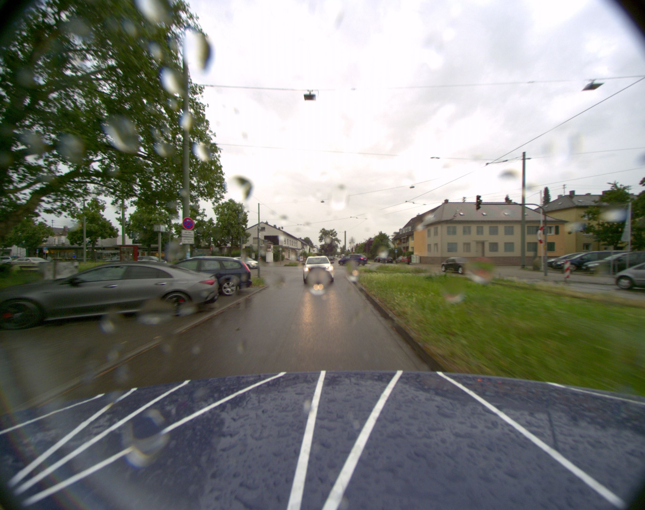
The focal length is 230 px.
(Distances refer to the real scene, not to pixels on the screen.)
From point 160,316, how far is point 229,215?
129ft

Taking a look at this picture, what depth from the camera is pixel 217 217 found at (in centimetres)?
4482

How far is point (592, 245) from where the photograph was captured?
39.4 m

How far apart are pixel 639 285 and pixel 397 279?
32.6ft

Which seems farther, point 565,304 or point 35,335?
point 565,304

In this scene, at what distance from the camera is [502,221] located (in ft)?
116

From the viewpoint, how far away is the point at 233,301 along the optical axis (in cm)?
849

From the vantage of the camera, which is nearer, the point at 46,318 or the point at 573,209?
the point at 46,318

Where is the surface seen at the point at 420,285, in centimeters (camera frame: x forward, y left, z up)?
(847, -363, -104)

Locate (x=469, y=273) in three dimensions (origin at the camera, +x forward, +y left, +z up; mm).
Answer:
(16744, -10764, -1169)

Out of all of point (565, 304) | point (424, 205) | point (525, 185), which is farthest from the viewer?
point (525, 185)

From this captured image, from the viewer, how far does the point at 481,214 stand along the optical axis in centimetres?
3763

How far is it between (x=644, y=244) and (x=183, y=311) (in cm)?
6927

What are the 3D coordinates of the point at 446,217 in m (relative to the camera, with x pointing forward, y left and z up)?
(36.74, -19.93, 6.42)

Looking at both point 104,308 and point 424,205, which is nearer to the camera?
point 104,308

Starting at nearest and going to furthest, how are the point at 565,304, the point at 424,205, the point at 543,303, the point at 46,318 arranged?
the point at 46,318, the point at 543,303, the point at 565,304, the point at 424,205

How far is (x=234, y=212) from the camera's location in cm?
4499

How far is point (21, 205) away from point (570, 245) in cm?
6690

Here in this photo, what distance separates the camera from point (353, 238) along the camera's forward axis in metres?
51.3

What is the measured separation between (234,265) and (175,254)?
170 ft

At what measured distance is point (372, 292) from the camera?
8310 mm

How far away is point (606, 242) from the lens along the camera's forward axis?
116ft

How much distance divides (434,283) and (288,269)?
57.5 feet
